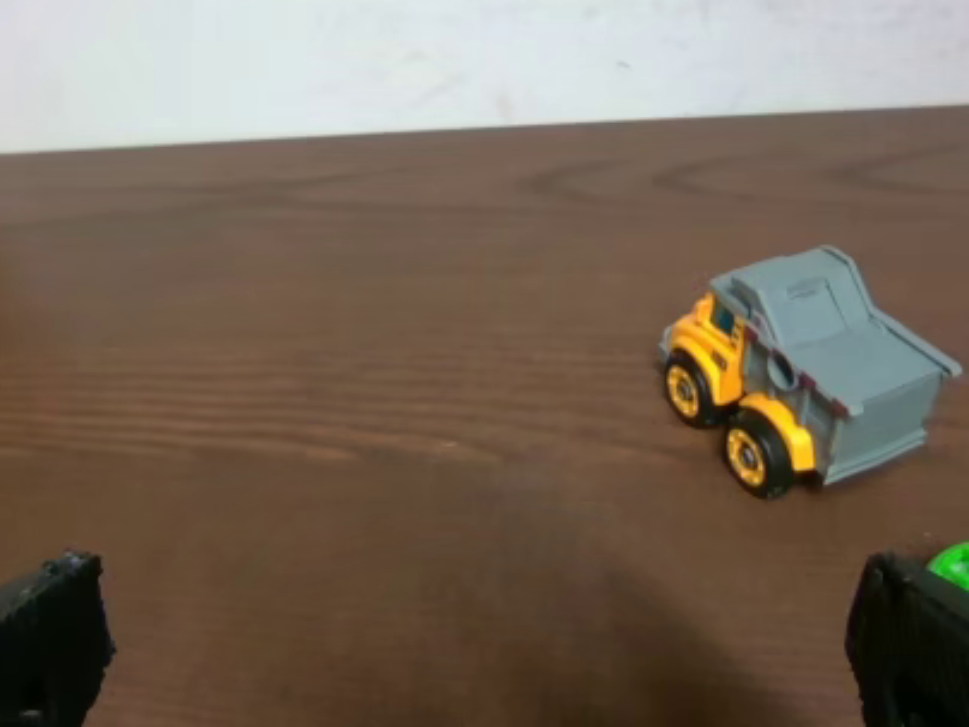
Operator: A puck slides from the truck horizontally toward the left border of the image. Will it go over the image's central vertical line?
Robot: yes
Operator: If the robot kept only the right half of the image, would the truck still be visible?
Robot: yes
